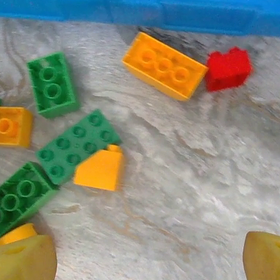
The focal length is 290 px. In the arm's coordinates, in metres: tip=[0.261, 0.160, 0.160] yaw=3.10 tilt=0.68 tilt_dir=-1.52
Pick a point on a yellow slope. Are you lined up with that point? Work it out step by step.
Yellow slope: pixel (100, 168)
Going straight down, the gripper lands at: (162, 223)
Error right in the image ≈ -0.044 m
Error up in the image ≈ 0.041 m
Image right, in the arm's axes = (cos(yaw), sin(yaw)) = (cos(3.10), sin(3.10)) = (-0.999, 0.042)
Image up, in the arm's axes = (-sin(yaw), cos(yaw)) = (-0.042, -0.999)
Move = error right × image right + error up × image up = -0.044 × (-0.999, 0.042) + 0.041 × (-0.042, -0.999) = (0.042, -0.043) m
Target = tip + move = (0.261, 0.160) + (0.042, -0.043) = (0.303, 0.117) m
Length of the move = √(0.042² + (-0.043)²) = 0.060 m
Lined up (within 0.02 m)? 0.060 ≥ 0.02, so no
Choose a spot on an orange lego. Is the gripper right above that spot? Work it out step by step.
Orange lego: pixel (165, 65)
Going straight down, the gripper lands at: (162, 223)
Error right in the image ≈ 0.006 m
Error up in the image ≈ 0.127 m
Image right, in the arm's axes = (cos(yaw), sin(yaw)) = (cos(3.10), sin(3.10)) = (-0.999, 0.042)
Image up, in the arm's axes = (-sin(yaw), cos(yaw)) = (-0.042, -0.999)
Move = error right × image right + error up × image up = 0.006 × (-0.999, 0.042) + 0.127 × (-0.042, -0.999) = (-0.011, -0.127) m
Target = tip + move = (0.261, 0.160) + (-0.011, -0.127) = (0.250, 0.033) m
Length of the move = √((-0.011)² + (-0.127)²) = 0.127 m
Lined up (within 0.02 m)? 0.127 ≥ 0.02, so no
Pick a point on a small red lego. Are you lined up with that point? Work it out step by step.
Small red lego: pixel (229, 67)
Going straight down, the gripper lands at: (162, 223)
Error right in the image ≈ 0.056 m
Error up in the image ≈ 0.117 m
Image right, in the arm's axes = (cos(yaw), sin(yaw)) = (cos(3.10), sin(3.10)) = (-0.999, 0.042)
Image up, in the arm's axes = (-sin(yaw), cos(yaw)) = (-0.042, -0.999)
Move = error right × image right + error up × image up = 0.056 × (-0.999, 0.042) + 0.117 × (-0.042, -0.999) = (-0.061, -0.115) m
Target = tip + move = (0.261, 0.160) + (-0.061, -0.115) = (0.200, 0.045) m
Length of the move = √((-0.061)² + (-0.115)²) = 0.130 m
Lined up (within 0.02 m)? 0.130 ≥ 0.02, so no
